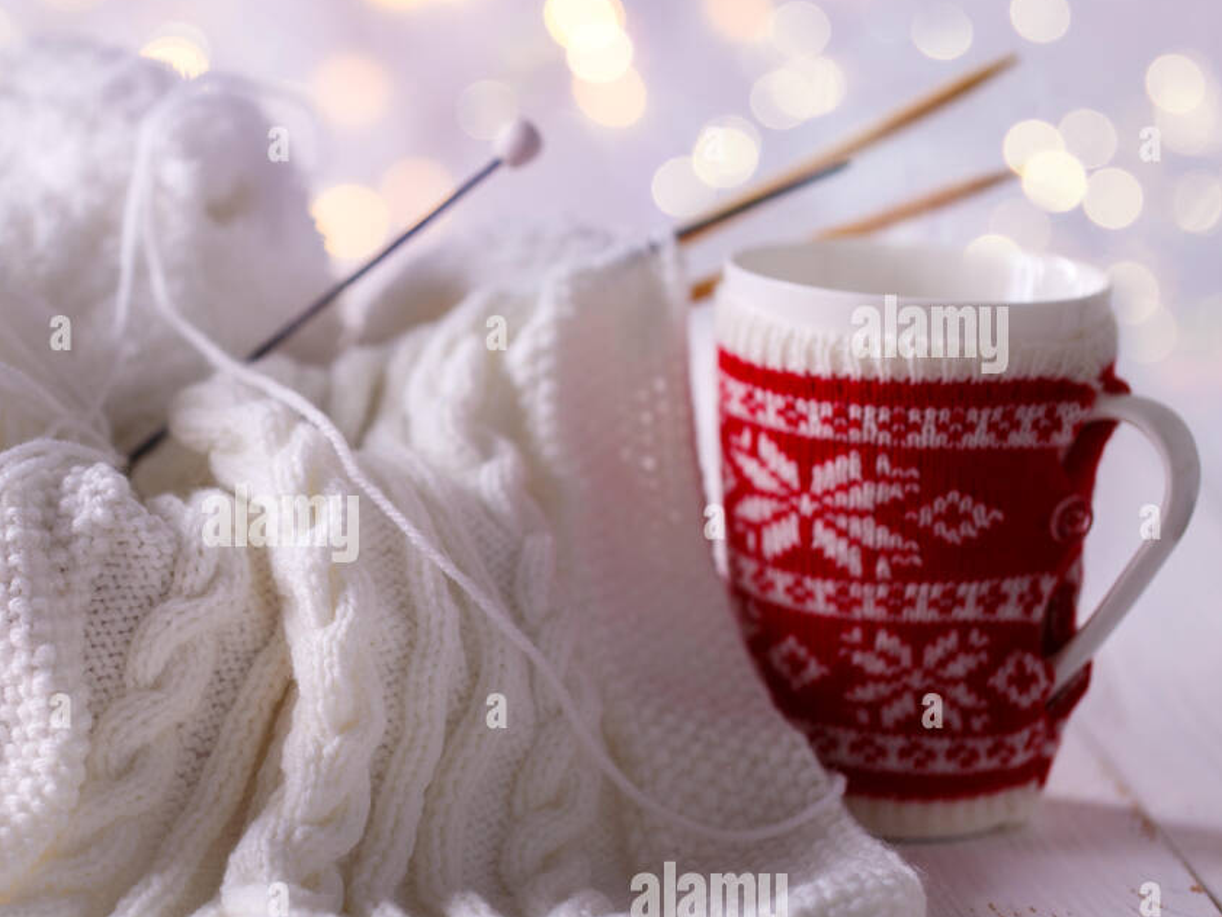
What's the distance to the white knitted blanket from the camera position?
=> 22.6 inches
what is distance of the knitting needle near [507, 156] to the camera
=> 26.0 inches
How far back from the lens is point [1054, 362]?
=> 23.3 inches
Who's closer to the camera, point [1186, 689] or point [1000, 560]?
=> point [1000, 560]
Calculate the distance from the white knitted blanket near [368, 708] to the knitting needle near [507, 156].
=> 6.0 inches
